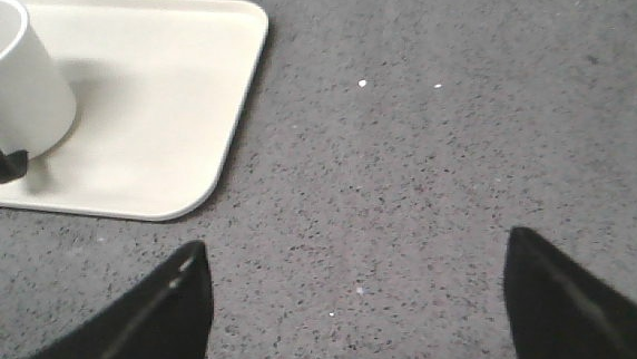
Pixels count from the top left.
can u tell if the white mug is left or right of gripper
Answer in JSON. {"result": "left"}
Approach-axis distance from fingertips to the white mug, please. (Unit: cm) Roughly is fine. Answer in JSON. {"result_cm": 24}
